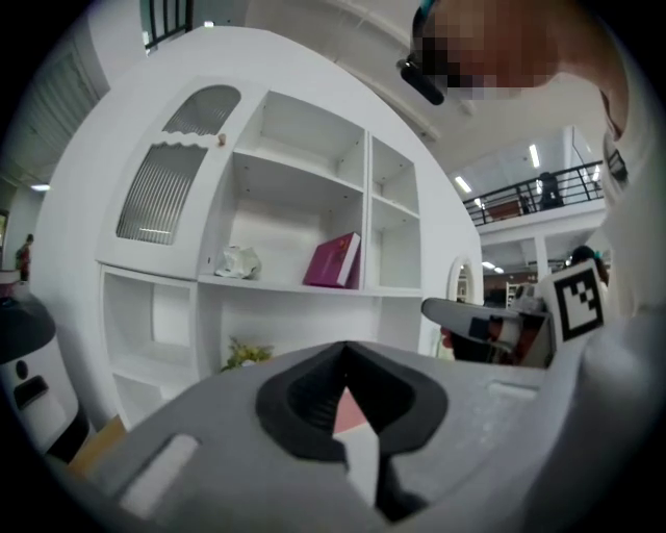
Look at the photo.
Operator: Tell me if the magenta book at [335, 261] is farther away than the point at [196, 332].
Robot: Yes
